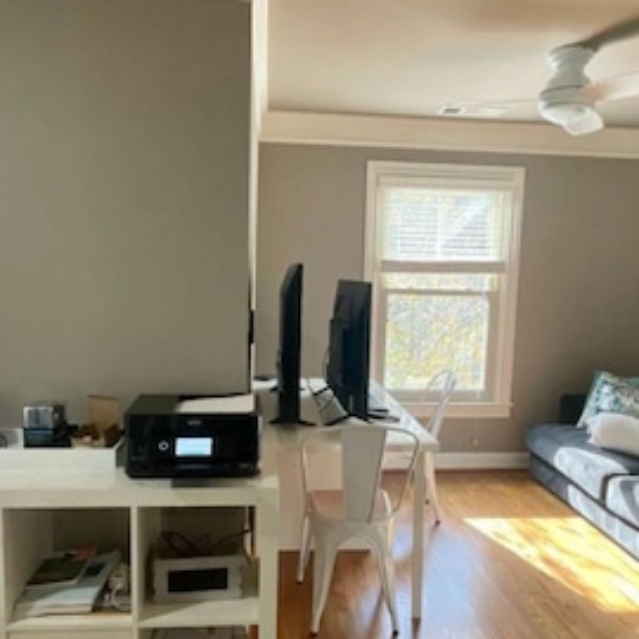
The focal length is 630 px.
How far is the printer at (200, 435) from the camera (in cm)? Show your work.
Edge pixels: (123, 437), (260, 435)
Real span ≈ 37.0 cm
Span in the image = √((260 - 123)² + (437 - 435)²) = 137 px
Distance from the camera = focal length × real span / span in the image = 630 × 37.0 / 137 = 170.1 cm
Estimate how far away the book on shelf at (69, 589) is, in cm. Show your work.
Edge pixels: (17, 614), (120, 552)
Real span ≈ 33.5 cm
Span in the image = √((120 - 17)² + (614 - 552)²) = 120 px
Distance from the camera = focal length × real span / span in the image = 630 × 33.5 / 120 = 175.9 cm
